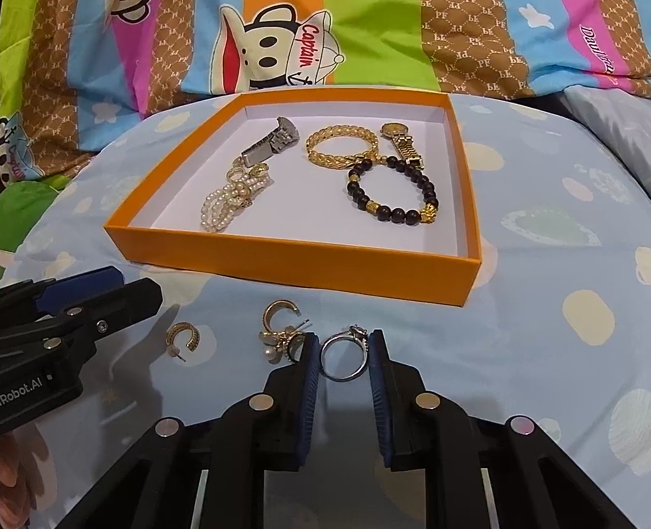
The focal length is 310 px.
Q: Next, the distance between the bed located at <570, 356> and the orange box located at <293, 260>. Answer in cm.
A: Estimated: 13.5 cm.
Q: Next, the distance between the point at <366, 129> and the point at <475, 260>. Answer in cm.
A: Estimated: 16.8 cm.
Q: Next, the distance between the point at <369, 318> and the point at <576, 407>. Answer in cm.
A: Estimated: 10.4 cm.
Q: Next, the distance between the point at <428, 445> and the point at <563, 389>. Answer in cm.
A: Estimated: 8.6 cm.
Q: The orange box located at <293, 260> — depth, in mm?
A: The depth is 135 mm.
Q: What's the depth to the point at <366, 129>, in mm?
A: 236 mm from the camera.
